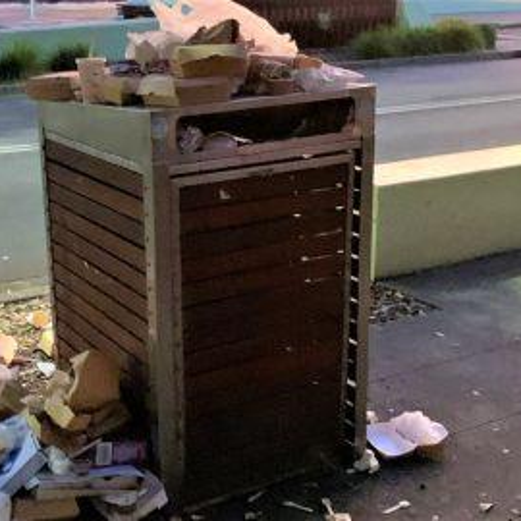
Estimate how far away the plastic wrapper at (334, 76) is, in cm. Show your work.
Edges: (296, 83), (365, 75)
Actual size ~ 21.9 cm
Size in pixels = sqrt((365 - 296)**2 + (83 - 75)**2) = 69 px
Focal length ~ 1030 px
Distance from the camera = focal length * actual size / size in pixels = 1030 * 21.9 / 69 = 326.9 cm
